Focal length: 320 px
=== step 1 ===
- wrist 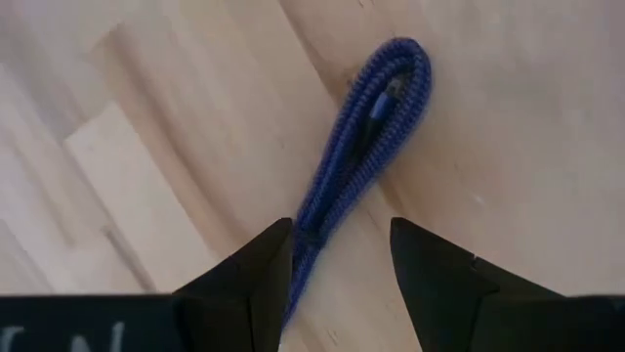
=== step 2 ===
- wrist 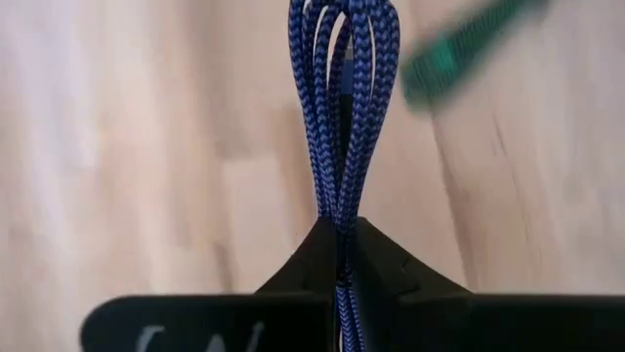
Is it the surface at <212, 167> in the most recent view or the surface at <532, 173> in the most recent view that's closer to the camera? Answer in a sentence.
Depth-wise, of the surface at <212, 167> in the most recent view and the surface at <532, 173> in the most recent view, the nearer is the surface at <532, 173> in the most recent view.
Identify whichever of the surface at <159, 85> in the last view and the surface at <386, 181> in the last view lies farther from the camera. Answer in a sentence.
Comparing the surface at <159, 85> in the last view with the surface at <386, 181> in the last view, the object at greater depth is the surface at <159, 85> in the last view.
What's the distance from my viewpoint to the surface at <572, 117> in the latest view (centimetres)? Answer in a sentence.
Relative to the camera, the surface at <572, 117> in the latest view sits at a depth of 15.9 cm.
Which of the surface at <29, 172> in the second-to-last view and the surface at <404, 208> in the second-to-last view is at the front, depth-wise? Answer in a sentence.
Between the surface at <29, 172> in the second-to-last view and the surface at <404, 208> in the second-to-last view, the one more in the foreground is the surface at <404, 208> in the second-to-last view.
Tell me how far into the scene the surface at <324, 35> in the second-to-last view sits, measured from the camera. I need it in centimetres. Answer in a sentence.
The picture puts the surface at <324, 35> in the second-to-last view at a depth of 12.8 cm.
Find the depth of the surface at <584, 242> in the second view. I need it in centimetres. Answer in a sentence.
From the lens, the surface at <584, 242> in the second view is about 15.7 cm away.
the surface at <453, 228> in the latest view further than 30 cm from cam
Nope
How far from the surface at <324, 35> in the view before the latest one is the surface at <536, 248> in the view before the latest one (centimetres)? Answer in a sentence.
The surface at <536, 248> in the view before the latest one and the surface at <324, 35> in the view before the latest one are 12.6 cm apart.
